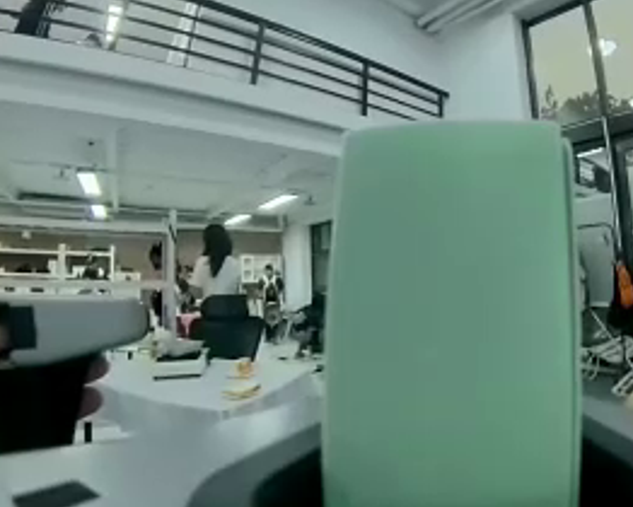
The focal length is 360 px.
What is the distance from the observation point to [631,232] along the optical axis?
248.0cm

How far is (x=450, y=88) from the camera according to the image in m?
4.222

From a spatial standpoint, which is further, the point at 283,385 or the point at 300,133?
the point at 300,133

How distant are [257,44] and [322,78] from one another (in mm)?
694

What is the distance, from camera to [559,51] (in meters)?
3.080

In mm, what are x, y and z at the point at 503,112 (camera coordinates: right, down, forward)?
(1993, -1609, 3500)

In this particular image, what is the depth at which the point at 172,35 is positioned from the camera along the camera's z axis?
3045 mm

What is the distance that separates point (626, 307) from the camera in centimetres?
226.8

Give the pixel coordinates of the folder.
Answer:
(453, 385)

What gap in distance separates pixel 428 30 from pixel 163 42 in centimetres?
324.5

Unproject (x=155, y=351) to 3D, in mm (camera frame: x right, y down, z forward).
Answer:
(-802, 471, 1886)

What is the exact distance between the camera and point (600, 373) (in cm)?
249.2

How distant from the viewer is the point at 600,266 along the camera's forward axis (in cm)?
268.9

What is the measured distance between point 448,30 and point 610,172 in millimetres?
3050

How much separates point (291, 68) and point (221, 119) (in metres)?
0.934

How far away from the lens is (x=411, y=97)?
4073 mm

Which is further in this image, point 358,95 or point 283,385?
point 358,95

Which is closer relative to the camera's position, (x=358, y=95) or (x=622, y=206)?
(x=622, y=206)
